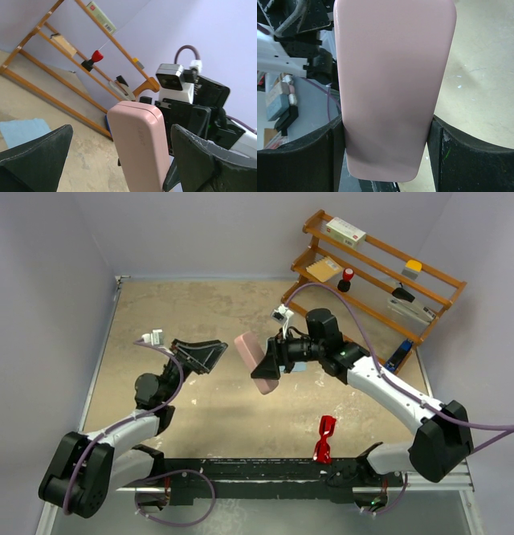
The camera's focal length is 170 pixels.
Q: Find the distance between the point at (256, 18) and the light blue cloth located at (22, 130).
A: 0.956 meters or so.
Q: Find the distance between the point at (105, 67) and the point at (86, 36).
A: 0.199 meters or so.
Q: Find the distance between the point at (72, 116) and the point at (141, 12).
A: 0.640 meters or so.
Q: Find the distance between the point at (197, 36) and the point at (47, 80).
A: 0.686 meters or so.
Q: Is it the point at (105, 67) or the light blue cloth located at (22, 130) that's closer to the camera?
A: It's the light blue cloth located at (22, 130).
